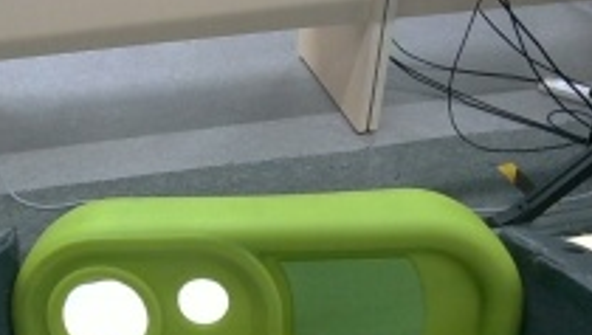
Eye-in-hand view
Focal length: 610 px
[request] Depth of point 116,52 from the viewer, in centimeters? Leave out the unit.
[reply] 221.5
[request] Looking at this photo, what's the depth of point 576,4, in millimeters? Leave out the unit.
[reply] 2575
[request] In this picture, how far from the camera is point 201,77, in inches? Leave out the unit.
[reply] 80.8
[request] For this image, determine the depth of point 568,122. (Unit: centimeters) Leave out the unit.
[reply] 182.4
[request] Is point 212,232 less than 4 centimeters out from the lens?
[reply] nope
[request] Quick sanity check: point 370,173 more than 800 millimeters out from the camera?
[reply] yep
